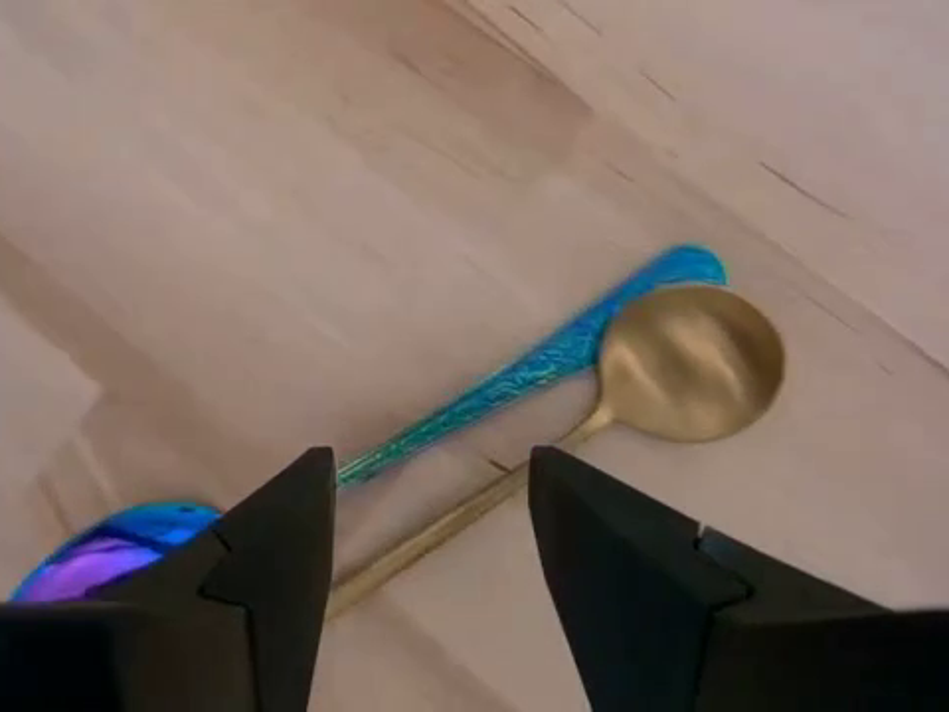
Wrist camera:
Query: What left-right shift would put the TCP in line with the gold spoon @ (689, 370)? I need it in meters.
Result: Maybe 0.066 meters to the right.
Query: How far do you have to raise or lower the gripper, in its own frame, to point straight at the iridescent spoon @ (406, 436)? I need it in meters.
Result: Move 0.022 meters down.
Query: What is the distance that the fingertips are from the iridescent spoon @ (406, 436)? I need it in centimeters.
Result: That's about 5.9 centimeters.
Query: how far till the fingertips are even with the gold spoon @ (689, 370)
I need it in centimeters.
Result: About 5.4 centimeters along the axis.
